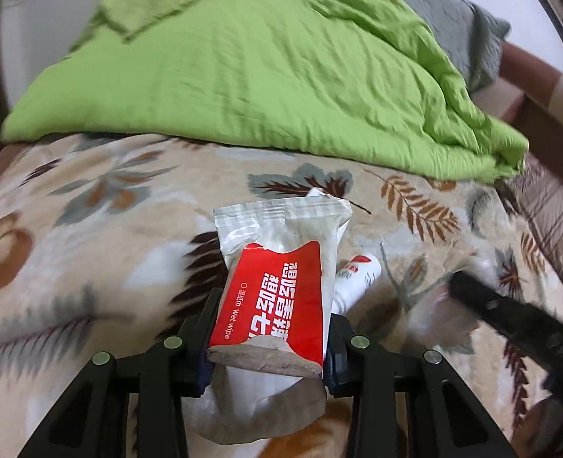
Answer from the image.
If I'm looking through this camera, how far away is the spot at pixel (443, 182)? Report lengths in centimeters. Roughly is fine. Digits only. 44
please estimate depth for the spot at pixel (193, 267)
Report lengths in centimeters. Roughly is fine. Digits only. 20
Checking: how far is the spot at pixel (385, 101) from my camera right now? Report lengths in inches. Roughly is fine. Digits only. 17
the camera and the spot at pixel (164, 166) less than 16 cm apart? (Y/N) N
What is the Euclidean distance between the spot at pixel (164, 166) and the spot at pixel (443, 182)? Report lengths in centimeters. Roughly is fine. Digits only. 51
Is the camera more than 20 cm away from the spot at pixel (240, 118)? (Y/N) Y
